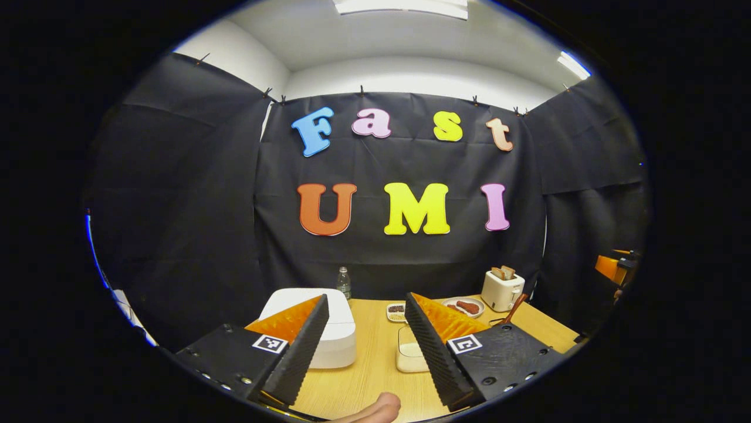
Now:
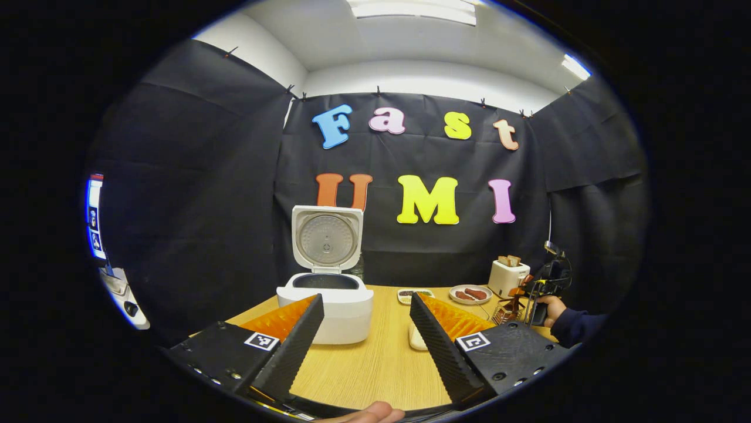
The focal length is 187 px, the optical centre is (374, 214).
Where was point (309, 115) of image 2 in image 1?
[288, 120]
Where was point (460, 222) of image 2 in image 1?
[451, 231]
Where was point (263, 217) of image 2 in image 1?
[246, 232]
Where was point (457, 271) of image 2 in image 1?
[448, 283]
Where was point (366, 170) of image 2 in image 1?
[350, 179]
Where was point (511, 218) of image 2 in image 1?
[505, 225]
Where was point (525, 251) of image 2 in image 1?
[519, 258]
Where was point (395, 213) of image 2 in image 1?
[382, 224]
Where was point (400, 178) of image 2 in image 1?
[386, 187]
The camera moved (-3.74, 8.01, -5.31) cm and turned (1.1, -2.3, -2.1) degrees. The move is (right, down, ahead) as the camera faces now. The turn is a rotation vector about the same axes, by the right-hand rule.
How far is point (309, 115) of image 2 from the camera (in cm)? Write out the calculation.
Same point in image 1: (288, 120)
Lens distortion: too large to triangulate
Depth by eye ≈ 100.5 cm
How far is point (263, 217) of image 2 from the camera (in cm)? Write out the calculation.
Same point in image 1: (246, 232)
Lens distortion: too large to triangulate
Depth by eye ≈ 86.9 cm
